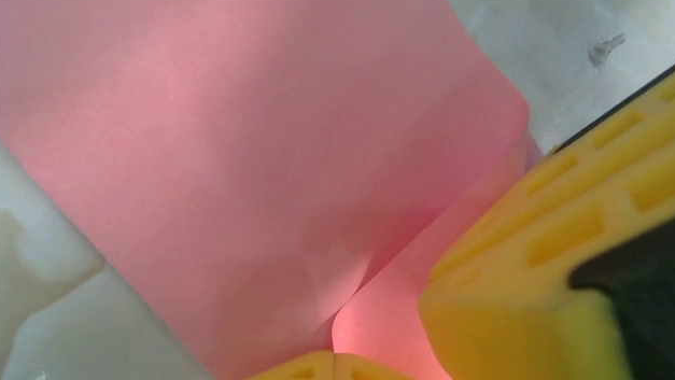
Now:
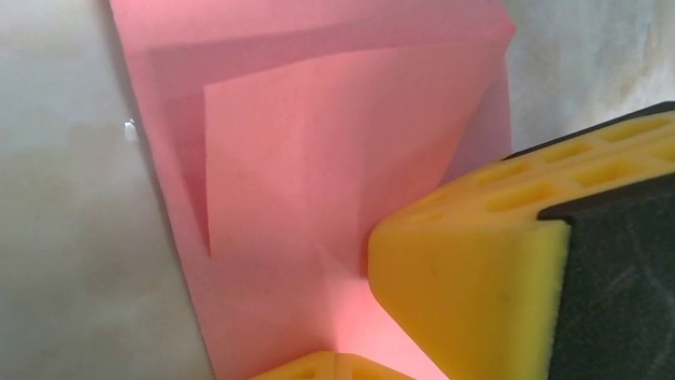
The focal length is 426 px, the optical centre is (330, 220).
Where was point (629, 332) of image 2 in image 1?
out of view
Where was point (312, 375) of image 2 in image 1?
on the gripper
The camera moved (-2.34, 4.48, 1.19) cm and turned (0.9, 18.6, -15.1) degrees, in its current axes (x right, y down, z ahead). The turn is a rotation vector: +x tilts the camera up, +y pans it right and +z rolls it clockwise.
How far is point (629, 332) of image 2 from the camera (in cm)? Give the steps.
Same point in image 1: out of view, so can't triangulate
Depth ~ 5.1 cm
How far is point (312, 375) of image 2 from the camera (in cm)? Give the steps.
Same point in image 1: it moves with the camera, so can't triangulate
Depth ~ 8.1 cm
